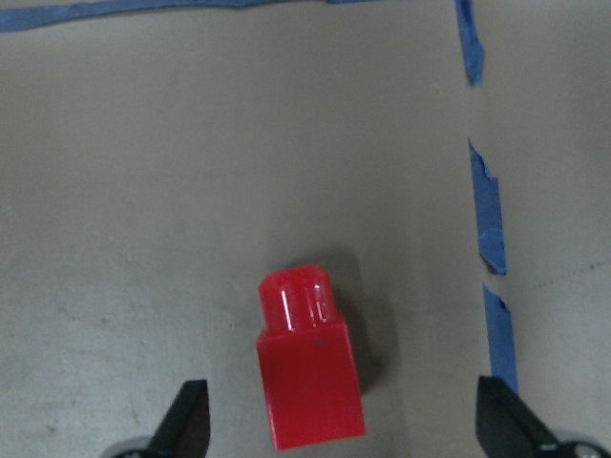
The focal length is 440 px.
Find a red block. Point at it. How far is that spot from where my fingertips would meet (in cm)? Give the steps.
Where the fingertips would meet: pixel (340, 388), depth ~ 16.0 cm
Red block: pixel (308, 371), depth ~ 14.5 cm
Forward = object depth - fingertip depth = 14.5 - 16.0 = -1.5 cm
Right of the fingertips ~ -1.1 cm
Down from the fingertips ~ -1.1 cm
Total distance = sqrt(forward**2 + right**2 + down**2) = sqrt((-1.5)**2 + (-1.1)**2 + (-1.1)**2) = 2.2 cm
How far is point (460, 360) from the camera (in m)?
0.176
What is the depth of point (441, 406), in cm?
17.6
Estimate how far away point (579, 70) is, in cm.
17.9
